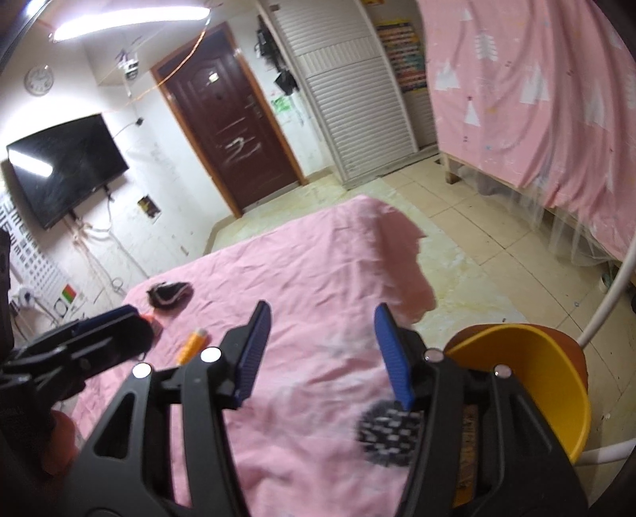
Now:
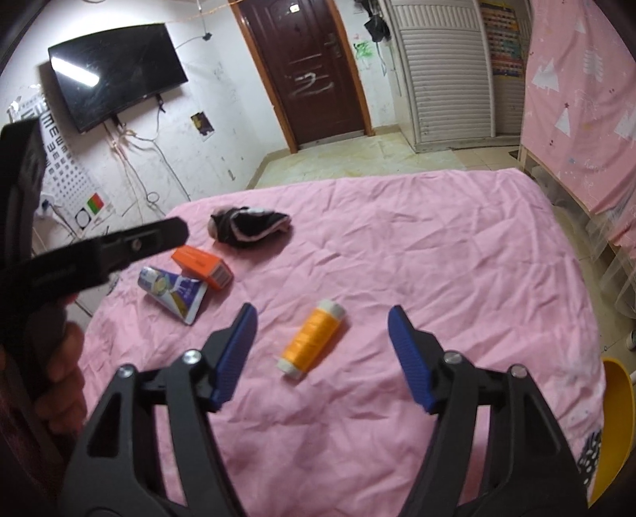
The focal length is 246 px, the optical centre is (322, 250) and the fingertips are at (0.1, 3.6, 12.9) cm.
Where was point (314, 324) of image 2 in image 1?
[190, 342]
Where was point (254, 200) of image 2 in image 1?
[174, 276]
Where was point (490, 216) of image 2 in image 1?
[299, 250]
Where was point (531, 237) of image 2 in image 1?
[321, 257]
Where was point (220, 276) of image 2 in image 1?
[154, 329]
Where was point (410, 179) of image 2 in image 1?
[259, 239]
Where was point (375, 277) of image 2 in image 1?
[226, 310]
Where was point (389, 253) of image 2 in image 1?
[236, 294]
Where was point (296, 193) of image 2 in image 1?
[197, 266]
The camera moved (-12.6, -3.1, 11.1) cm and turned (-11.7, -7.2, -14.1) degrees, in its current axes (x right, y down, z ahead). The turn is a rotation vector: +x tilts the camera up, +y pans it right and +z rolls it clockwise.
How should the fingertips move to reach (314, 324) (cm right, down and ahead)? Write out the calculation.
Same point in image 1: (190, 342)
Lens distortion: too large to triangulate
Estimated depth: about 15.2 cm
Right of the camera = (x - centre x) * depth / focal length = (314 - 322) * 15.2 / 246 = -0.5 cm
Down from the camera = (y - centre y) * depth / focal length = (324 - 250) * 15.2 / 246 = 4.6 cm
From the fingertips = (right, down, depth) - fingertips = (-0.5, 4.6, 15.2) - (0.1, 3.6, 12.9) = (-0.6, 1.0, 2.3) cm
Between the fingers? no
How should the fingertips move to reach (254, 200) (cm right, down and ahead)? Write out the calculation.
Same point in image 1: (174, 276)
Lens distortion: too large to triangulate
Estimated depth: about 31.5 cm
Right of the camera: about -9.1 cm
Down from the camera: about -6.8 cm
From the fingertips = (right, down, depth) - fingertips = (-9.1, -6.8, 31.5) - (0.1, 3.6, 12.9) = (-9.2, -10.4, 18.6) cm
Between the fingers? no
